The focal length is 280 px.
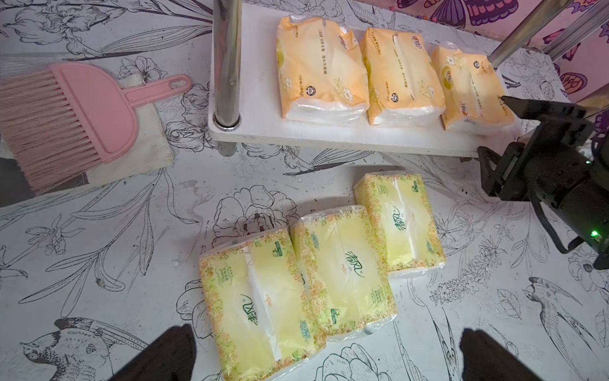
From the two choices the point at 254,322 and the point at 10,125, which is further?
the point at 10,125

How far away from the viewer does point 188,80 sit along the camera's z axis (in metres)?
0.401

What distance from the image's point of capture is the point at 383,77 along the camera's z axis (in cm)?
35.3

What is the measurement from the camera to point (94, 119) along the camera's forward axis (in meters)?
0.343

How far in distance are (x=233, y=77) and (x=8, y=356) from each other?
295 millimetres

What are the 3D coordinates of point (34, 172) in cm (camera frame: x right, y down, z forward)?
(-26.7, -1.8, 30.7)

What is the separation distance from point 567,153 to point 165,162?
0.440m

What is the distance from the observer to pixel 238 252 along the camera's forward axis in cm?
29.9

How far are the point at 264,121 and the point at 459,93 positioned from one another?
277 millimetres

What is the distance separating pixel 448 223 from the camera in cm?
42.4

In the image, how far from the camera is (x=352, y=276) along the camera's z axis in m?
0.324

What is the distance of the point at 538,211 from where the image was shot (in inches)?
11.01

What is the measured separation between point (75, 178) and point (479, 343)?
0.384 meters

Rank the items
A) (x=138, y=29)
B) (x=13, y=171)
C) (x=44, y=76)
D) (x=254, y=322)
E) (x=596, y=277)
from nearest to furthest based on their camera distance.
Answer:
(x=254, y=322), (x=13, y=171), (x=44, y=76), (x=138, y=29), (x=596, y=277)

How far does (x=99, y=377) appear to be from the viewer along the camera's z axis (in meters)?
0.277

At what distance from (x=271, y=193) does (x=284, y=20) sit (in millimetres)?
201

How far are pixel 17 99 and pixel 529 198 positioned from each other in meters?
0.551

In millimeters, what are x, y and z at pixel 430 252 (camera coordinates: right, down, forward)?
(161, 74, 353)

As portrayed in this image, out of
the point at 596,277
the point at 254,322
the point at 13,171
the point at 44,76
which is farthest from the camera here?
the point at 596,277

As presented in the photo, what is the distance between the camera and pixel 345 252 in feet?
1.088

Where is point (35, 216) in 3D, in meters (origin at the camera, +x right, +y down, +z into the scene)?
(-0.267, 0.024, 0.309)

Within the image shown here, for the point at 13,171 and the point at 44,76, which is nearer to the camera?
the point at 13,171
